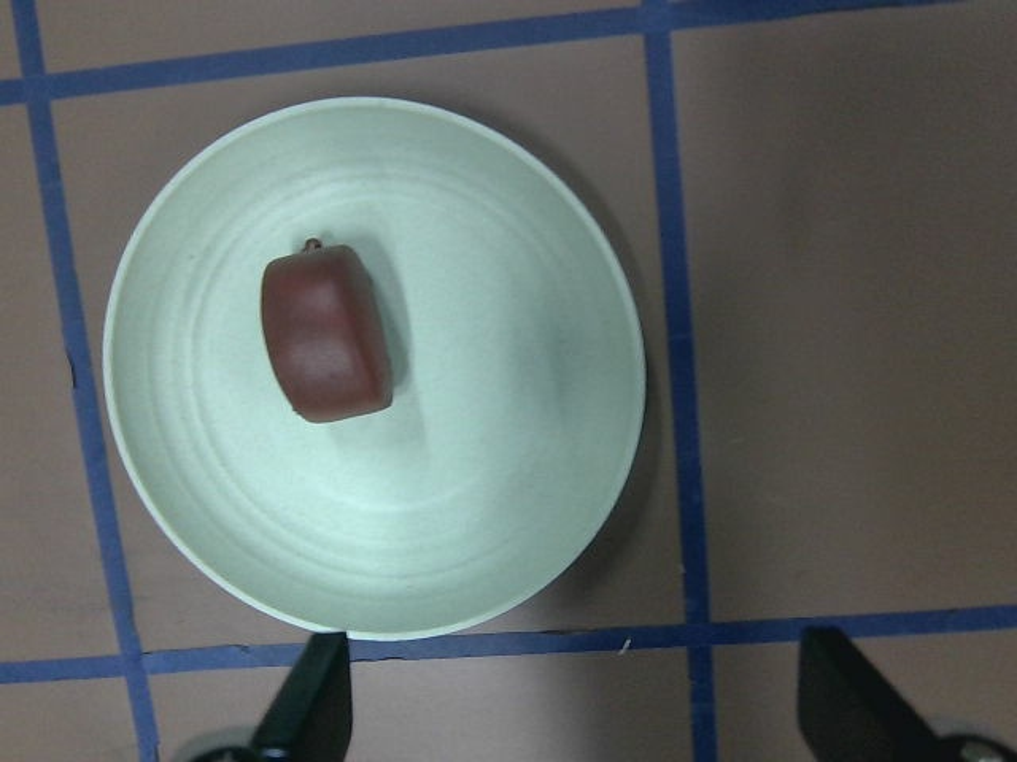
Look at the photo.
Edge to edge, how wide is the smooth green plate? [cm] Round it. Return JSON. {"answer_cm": 20}
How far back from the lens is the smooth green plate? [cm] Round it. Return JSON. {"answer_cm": 30}
